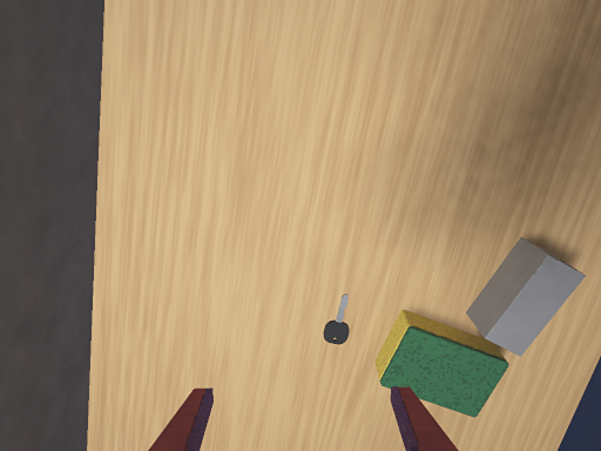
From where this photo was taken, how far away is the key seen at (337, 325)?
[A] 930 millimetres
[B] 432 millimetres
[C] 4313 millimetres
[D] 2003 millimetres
B
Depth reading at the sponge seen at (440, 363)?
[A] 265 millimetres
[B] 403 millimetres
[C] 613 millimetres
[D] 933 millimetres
B
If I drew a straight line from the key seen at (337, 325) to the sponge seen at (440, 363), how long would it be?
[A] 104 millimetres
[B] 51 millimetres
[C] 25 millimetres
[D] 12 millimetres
A
